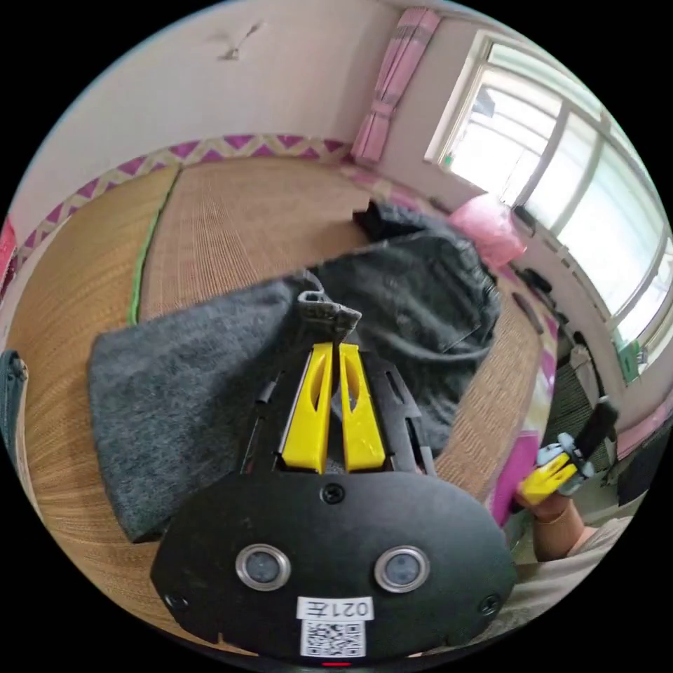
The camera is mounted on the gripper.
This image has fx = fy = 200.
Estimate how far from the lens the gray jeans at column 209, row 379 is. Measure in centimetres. Approximately 20 centimetres.
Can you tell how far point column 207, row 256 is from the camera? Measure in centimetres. Approximately 32 centimetres.
